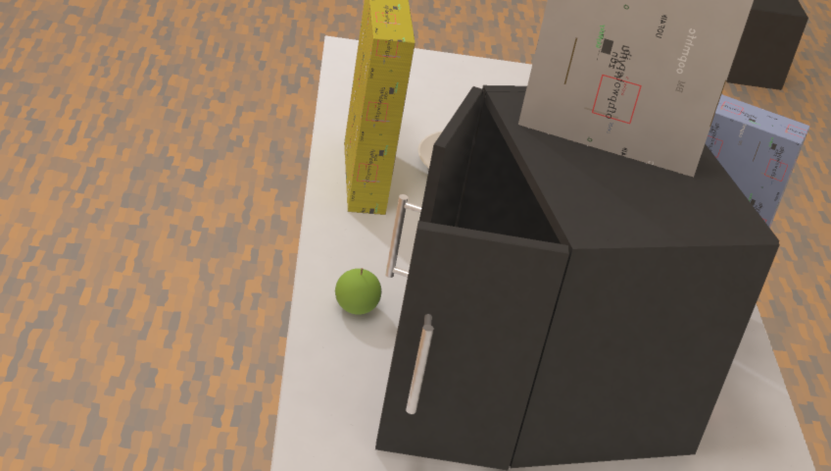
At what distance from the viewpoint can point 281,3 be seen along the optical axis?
14.321 feet

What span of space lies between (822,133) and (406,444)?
3.16 m

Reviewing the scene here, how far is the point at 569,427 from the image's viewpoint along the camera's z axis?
1423 millimetres

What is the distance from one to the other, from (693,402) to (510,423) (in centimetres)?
22.6

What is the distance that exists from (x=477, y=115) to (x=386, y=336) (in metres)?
0.31

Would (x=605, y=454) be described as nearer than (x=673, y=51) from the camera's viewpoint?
No

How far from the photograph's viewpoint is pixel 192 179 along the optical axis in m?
3.41

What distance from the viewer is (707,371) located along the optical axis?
55.95 inches

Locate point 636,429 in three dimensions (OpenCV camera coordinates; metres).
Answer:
(0.258, 0.226, 1.454)

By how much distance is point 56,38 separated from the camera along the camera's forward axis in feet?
12.85

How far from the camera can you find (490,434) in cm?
140.3

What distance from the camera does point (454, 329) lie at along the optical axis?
1.32 metres

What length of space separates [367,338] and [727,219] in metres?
0.49

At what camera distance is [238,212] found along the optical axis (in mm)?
3317

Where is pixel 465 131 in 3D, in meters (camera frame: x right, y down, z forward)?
(0.060, -0.123, 1.478)

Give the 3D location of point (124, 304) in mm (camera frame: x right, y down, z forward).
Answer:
(-688, 164, 2946)

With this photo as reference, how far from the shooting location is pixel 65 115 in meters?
3.57

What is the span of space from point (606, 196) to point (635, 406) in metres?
0.26

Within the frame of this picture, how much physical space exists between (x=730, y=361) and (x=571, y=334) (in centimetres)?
21.5

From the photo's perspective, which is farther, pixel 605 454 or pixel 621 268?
pixel 605 454

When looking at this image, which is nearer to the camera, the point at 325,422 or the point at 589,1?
the point at 589,1
